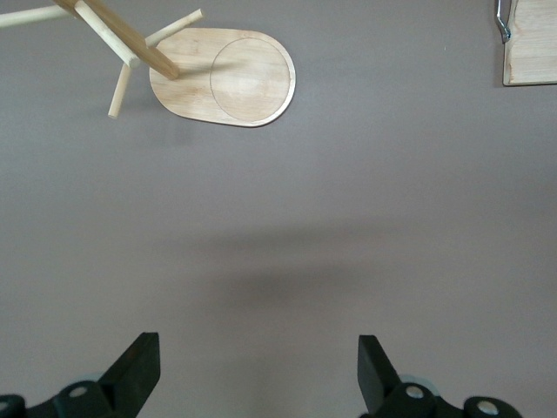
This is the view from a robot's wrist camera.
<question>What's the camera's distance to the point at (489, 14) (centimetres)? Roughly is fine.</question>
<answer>49 centimetres</answer>
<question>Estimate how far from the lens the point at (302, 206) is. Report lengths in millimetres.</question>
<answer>538 millimetres</answer>
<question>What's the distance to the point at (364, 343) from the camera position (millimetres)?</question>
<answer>141 millimetres</answer>
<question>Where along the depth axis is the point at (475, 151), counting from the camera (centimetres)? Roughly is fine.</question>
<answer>52 centimetres</answer>
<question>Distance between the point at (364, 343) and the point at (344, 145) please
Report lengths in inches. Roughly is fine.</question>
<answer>16 inches</answer>
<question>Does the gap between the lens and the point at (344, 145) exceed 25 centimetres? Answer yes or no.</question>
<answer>yes</answer>
